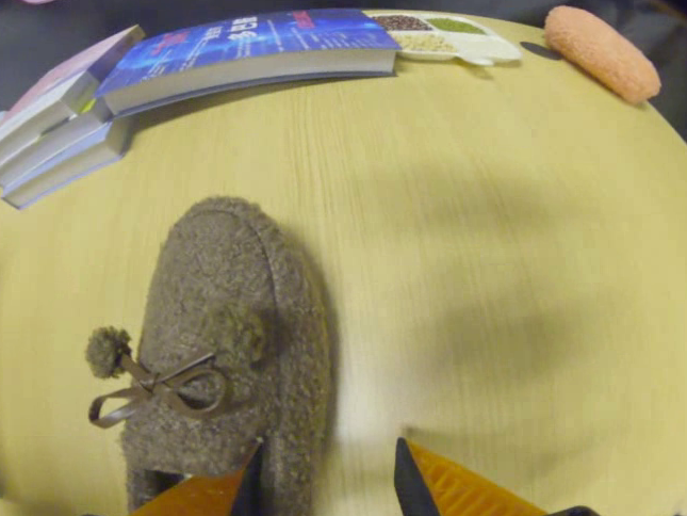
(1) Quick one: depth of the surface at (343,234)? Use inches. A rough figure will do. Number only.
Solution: 8
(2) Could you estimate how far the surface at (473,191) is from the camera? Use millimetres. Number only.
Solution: 226
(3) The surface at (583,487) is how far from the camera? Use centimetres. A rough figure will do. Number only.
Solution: 12
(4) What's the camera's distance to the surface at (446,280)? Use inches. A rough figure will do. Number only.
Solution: 8
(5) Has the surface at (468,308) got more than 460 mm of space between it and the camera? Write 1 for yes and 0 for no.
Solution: 0
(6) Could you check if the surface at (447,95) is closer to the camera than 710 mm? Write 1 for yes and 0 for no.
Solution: 1
